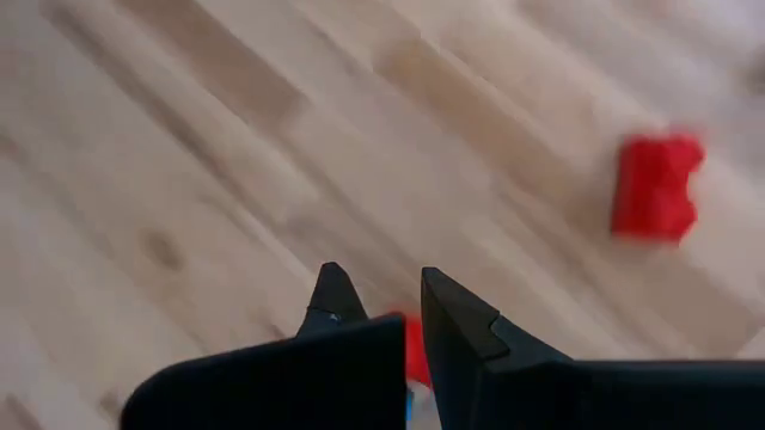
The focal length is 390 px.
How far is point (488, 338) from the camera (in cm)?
6.7
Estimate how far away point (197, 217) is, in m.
0.28
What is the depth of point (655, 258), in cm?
23.5
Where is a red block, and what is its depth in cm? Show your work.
Location: (660, 159)
Opposite edges: (652, 240), (664, 136)
Span in pixels = sqrt((664 - 652)^2 + (240 - 136)^2) = 105 px
Physical span ≈ 5.7 cm
Distance = focal length * physical span / span in pixels = 390 * 5.7 / 105 = 21.2 cm
